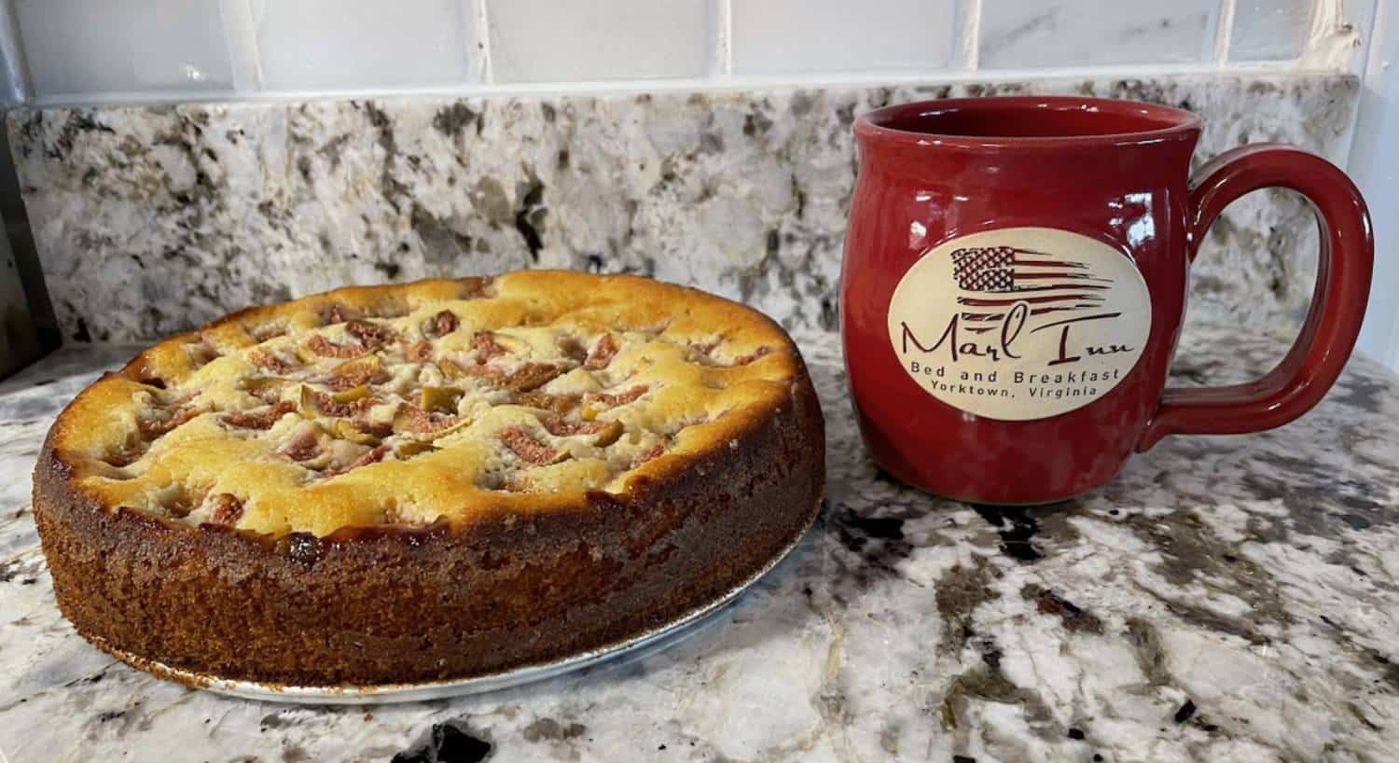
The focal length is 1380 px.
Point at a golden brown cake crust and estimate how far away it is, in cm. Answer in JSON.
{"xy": [442, 561], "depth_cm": 33.2}
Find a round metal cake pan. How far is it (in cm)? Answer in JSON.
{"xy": [476, 682], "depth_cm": 34.1}
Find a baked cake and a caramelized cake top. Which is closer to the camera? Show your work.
Baked cake: pixel (425, 479), depth: about 35.6 cm
Caramelized cake top: pixel (425, 405), depth: about 41.1 cm
Comparison: 35.6 < 41.1
Closer: baked cake
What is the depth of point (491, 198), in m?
0.55
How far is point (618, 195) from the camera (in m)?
0.55
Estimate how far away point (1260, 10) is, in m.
0.52
